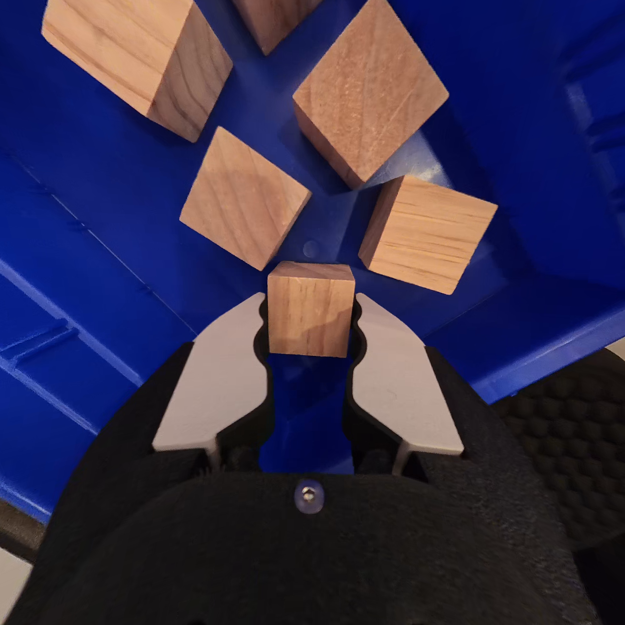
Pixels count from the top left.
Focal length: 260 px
Query: Please report the distance between the lens and the spot at (x=420, y=308). Give it in meters.
Result: I'd estimate 0.157 meters.
Query: what depth is the spot at (x=200, y=372) at
Give it in meters.
Result: Estimated at 0.080 meters.
Query: The blue bin at (x=84, y=270): more than 0.2 meters from the lens or not?
Result: Nope
Query: hey which is further back, the spot at (x=364, y=413) or the spot at (x=496, y=301)
Result: The farther one is the spot at (x=496, y=301).
Query: What's the distance from my viewpoint to the spot at (x=318, y=42) (meters)?
Result: 0.116 meters from the camera.
